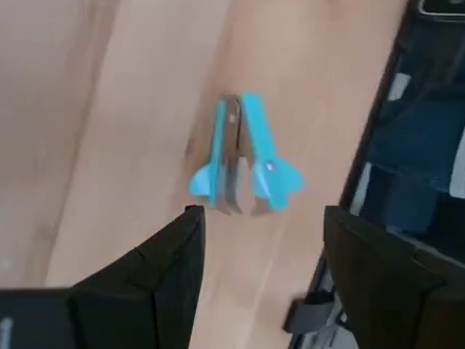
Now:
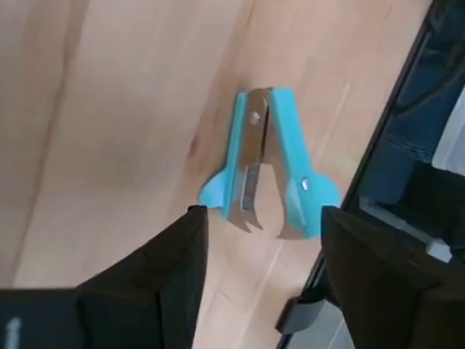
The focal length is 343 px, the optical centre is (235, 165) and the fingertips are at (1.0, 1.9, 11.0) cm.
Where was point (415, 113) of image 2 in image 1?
[398, 124]
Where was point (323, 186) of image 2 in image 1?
[286, 170]
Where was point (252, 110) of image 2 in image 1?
[229, 113]
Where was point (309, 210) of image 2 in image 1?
[275, 188]
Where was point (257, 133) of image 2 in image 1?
[233, 132]
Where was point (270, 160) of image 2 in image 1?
[243, 152]
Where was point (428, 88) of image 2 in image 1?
[405, 100]
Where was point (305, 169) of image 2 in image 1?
[269, 154]
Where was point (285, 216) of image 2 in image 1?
[254, 193]
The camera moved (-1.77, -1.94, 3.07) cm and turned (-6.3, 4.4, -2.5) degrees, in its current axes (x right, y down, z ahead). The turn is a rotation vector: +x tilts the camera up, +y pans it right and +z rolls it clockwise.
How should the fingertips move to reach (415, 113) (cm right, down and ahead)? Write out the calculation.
Match in image 1: (398, 124)
Lens distortion: small
With the camera's turn undone = (398, 124) rotated by (6.3, -4.4, 2.5) degrees = (372, 94)
Shift in x = 372 - 415 = -43 px
Pixels from centre = 372 - 235 = 137 px
Depth = (focal length * move right - pixels from centre * move ahead) / shift = (343 * (-1.77) - 137 * 3.07) / (-43) = (-607.11 - 420.59) / (-43) = -1027.7 / (-43) = 23.9 cm
Right of the camera = (x - centre x) * depth / focal length = (415 - 235) * 23.9 / 343 = 12.5 cm
Down from the camera = (y - centre y) * depth / focal length = (113 - 165) * 23.9 / 343 = -3.6 cm
Offset = (right, down, depth) - fingertips = (12.5, -3.6, 23.9) - (1.0, 1.9, 11.0) = (11.5, -5.5, 12.9) cm
Between the fingers? no
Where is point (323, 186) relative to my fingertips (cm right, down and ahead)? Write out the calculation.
Match in image 1: (286, 170)
Lens distortion: small
With the camera's turn undone = (286, 170) rotated by (6.3, -4.4, 2.5) degrees = (260, 134)
Shift in x = 260 - 323 = -63 px
Pixels from centre = 260 - 235 = 25 px
Depth = (focal length * move right - pixels from centre * move ahead) / shift = (343 * (-1.77) - 25 * 3.07) / (-63) = (-607.11 - 76.75) / (-63) = -683.86 / (-63) = 10.9 cm
Right of the camera = (x - centre x) * depth / focal length = (323 - 235) * 10.9 / 343 = 2.8 cm
Down from the camera = (y - centre y) * depth / focal length = (186 - 165) * 10.9 / 343 = 0.7 cm
Offset = (right, down, depth) - fingertips = (2.8, 0.7, 10.9) - (1.0, 1.9, 11.0) = (1.8, -1.2, -0.1) cm
Between the fingers? maybe
